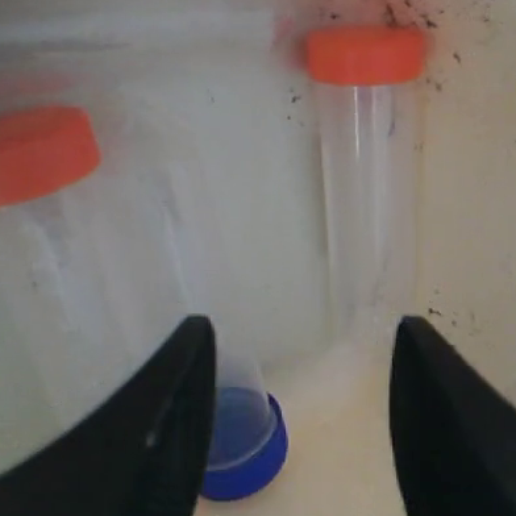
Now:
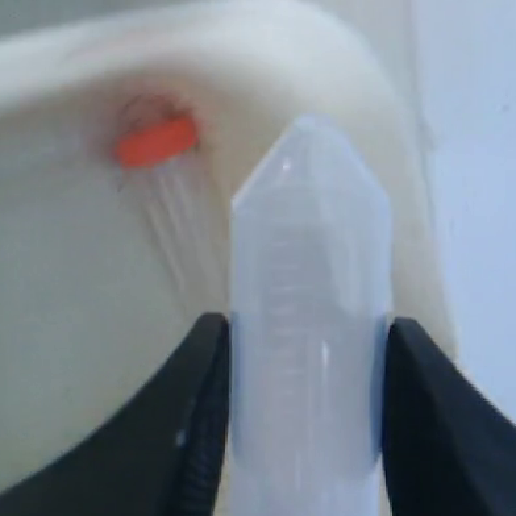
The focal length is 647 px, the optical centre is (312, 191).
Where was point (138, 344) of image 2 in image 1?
[241, 320]
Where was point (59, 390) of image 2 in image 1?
[124, 358]
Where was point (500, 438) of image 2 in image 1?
on the gripper
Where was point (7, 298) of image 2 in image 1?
[90, 215]
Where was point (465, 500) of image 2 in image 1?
on the gripper
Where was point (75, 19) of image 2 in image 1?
out of view
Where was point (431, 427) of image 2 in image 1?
on the gripper
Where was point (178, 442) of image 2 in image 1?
on the gripper
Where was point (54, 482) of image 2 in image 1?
on the gripper
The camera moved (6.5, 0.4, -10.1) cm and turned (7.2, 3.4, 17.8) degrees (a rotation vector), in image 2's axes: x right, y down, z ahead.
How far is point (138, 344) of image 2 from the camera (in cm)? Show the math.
Same point in image 1: (241, 320)
Lens distortion: small
Corrected for the turn = (241, 320) rotated by (-7.2, -3.4, -17.8) degrees = (257, 430)
Disparity in x = 257 - 138 = 119 px
Pixels from centre = 257 - 312 = -55 px
Depth = (focal length * move right - pixels from centre * move ahead) / disparity = (647 * 6.5 - (-55) * (-10.1)) / 119 = (4205.5 - 555.5) / 119 = 3650 / 119 = 30.7 cm
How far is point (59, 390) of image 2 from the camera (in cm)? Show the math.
Same point in image 1: (124, 358)
Lens distortion: small
Corrected for the turn = (124, 358) rotated by (-7.2, -3.4, -17.8) degrees = (150, 511)
Disparity in y = 511 - 390 = 121 px
Pixels from centre = 511 - 191 = 320 px
Depth = (focal length * move down - pixels from centre * move ahead) / disparity = (647 * 0.4 - 320 * (-10.1)) / 121 = (258.8 - (-3232)) / 121 = 3490.8 / 121 = 28.8 cm
